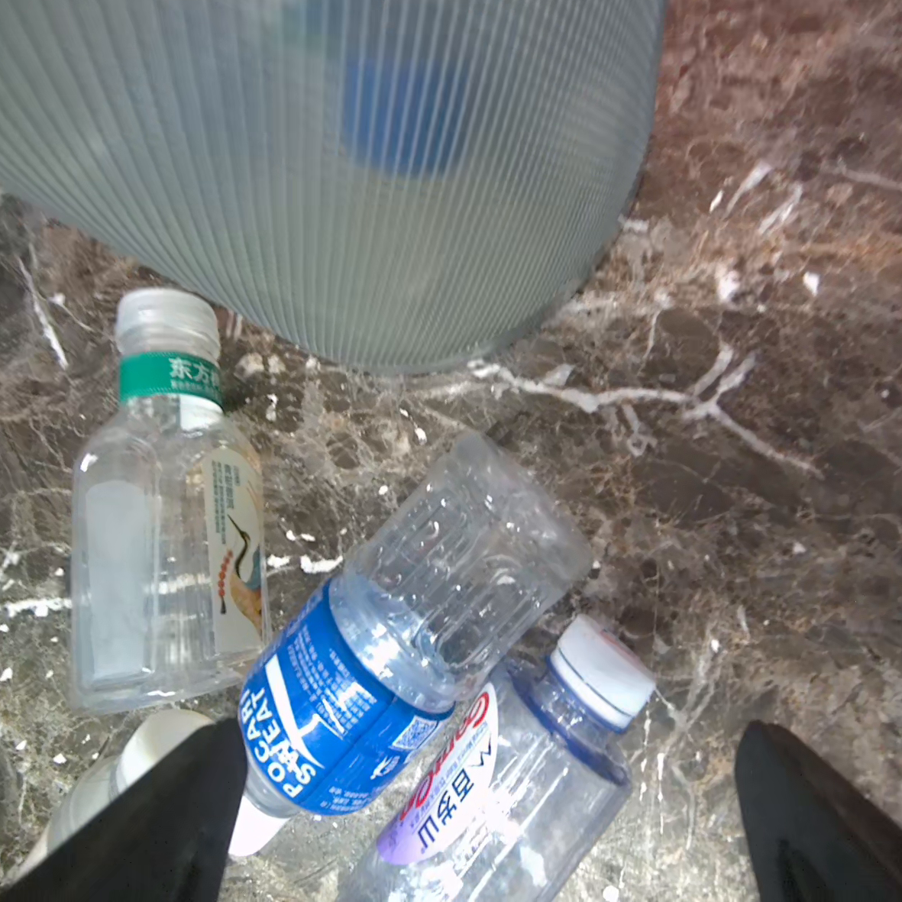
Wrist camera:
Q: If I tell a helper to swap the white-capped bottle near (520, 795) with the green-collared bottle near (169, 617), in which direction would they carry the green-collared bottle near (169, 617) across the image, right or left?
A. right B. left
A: A
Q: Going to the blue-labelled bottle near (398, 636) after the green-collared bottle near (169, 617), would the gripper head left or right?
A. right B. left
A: A
